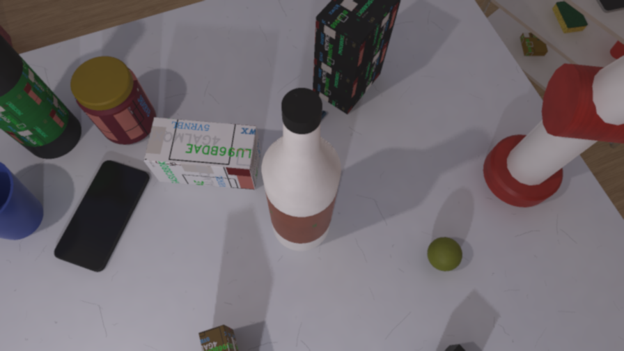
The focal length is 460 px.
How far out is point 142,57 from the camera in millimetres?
706

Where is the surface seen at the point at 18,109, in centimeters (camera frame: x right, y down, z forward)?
(-33.8, -7.6, 53.1)

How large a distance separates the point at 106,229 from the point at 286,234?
243mm

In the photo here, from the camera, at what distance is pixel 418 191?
634mm

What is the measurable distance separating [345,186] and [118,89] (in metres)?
0.31

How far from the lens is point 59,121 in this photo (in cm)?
59.7

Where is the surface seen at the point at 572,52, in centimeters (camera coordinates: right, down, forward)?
(80.4, -38.0, 142.7)

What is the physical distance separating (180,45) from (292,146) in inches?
17.12

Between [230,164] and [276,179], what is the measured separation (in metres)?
0.17

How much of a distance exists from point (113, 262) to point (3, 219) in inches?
5.16

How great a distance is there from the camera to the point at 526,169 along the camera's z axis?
578 mm

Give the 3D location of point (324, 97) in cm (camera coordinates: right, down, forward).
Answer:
(1.8, -11.5, 67.8)

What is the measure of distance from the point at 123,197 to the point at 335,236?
0.934 ft

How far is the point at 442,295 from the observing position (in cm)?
58.2

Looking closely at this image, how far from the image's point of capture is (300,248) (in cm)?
58.5

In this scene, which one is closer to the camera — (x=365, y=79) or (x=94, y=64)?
(x=94, y=64)

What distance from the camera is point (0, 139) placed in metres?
0.65

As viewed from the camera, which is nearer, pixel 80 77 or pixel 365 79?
pixel 80 77

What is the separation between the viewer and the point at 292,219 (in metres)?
0.47

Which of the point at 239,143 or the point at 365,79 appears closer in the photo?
the point at 239,143

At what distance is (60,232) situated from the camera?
0.60 meters
